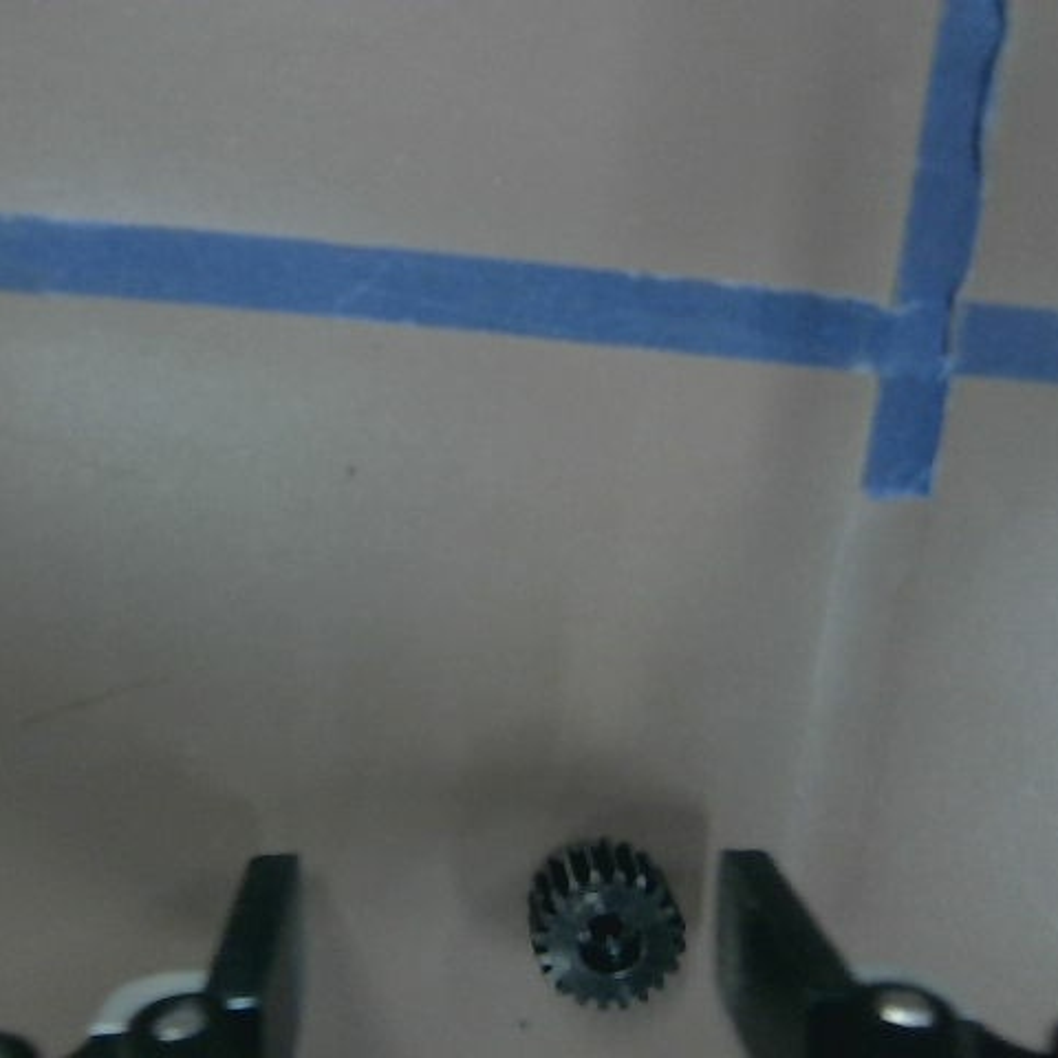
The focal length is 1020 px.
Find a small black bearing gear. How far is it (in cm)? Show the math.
Pixel: (605, 915)
Opposite edges: (571, 847), (636, 999)
Apparent span = sqrt((636 - 571)^2 + (999 - 847)^2) = 165 px
True span: about 2.3 cm
Distance from the camera = focal length * true span / apparent span = 1020 * 2.3 / 165 = 14.2 cm
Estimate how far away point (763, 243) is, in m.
0.137
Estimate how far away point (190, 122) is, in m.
0.134
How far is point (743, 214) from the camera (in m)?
0.137
